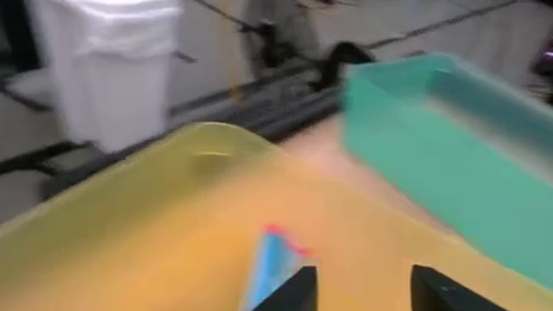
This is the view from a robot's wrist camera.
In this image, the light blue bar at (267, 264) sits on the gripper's left.
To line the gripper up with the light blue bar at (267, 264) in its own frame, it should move 4.0 cm left and 4.2 cm down.
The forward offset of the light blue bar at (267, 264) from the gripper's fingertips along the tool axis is 8.6 cm.
